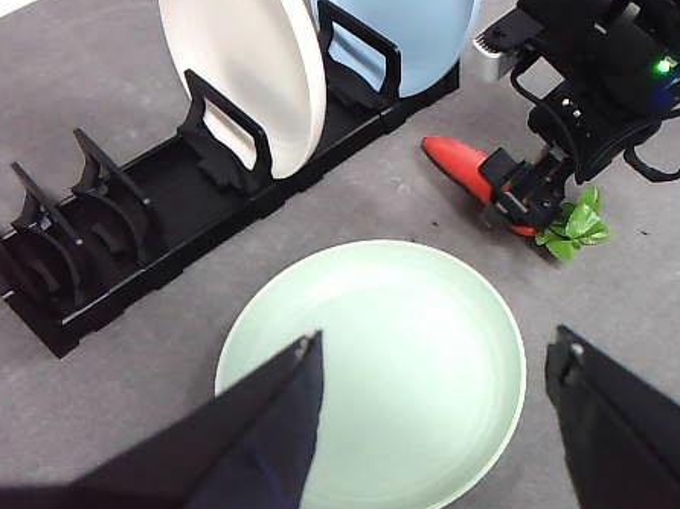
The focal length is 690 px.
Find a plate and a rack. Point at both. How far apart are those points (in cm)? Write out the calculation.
Plate: at (421, 343), depth ≈ 48.5 cm
Rack: at (83, 255), depth ≈ 48.6 cm
Gap in the image plane ≈ 24.4 cm
Depth gap = 48.6 - 48.5 = 0.1 cm
Straight-line distance = √(gap in the image plane² + depth gap²) = √(24.4² + 0.1²) = 24.4 cm
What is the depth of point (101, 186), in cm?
55.3
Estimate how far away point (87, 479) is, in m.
0.078
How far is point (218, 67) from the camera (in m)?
0.571
